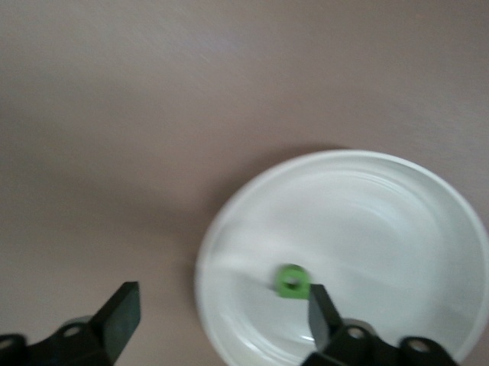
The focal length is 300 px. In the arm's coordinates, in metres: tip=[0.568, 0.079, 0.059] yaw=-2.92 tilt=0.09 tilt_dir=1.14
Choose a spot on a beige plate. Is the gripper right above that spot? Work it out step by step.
Beige plate: at (398, 198)
Where the gripper would land: (234, 252)
Gap right in the image ≈ 0.113 m
Gap up in the image ≈ 0.041 m
Image right, in the arm's axes = (cos(yaw), sin(yaw)) = (cos(-2.92), sin(-2.92)) = (-0.976, -0.220)
Image up, in the arm's axes = (-sin(yaw), cos(yaw)) = (0.220, -0.976)
Move = gap right · image right + gap up · image up = 0.113 · (-0.976, -0.220) + 0.041 · (0.220, -0.976) = (-0.101, -0.065) m
Target = tip + move = (0.568, 0.079) + (-0.101, -0.065) = (0.467, 0.014) m
Distance to move = √((-0.101)² + (-0.065)²) = 0.120 m
Lined up (within 0.02 m)? 0.120 ≥ 0.02, so no
